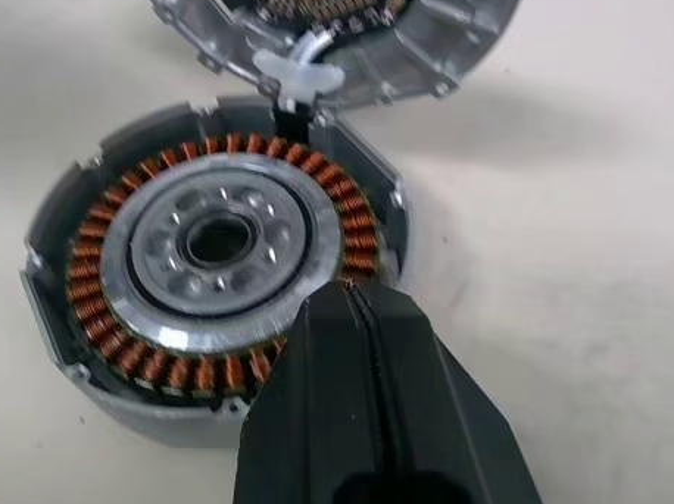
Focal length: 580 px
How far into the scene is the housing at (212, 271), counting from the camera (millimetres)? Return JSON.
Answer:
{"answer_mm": 133}
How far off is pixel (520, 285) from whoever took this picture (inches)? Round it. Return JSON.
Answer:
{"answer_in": 6}
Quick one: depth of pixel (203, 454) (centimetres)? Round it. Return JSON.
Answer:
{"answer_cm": 13}
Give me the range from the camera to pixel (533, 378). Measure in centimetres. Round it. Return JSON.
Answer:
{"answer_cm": 13}
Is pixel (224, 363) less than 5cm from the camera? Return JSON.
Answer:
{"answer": false}
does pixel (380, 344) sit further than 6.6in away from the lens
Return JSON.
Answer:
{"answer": false}
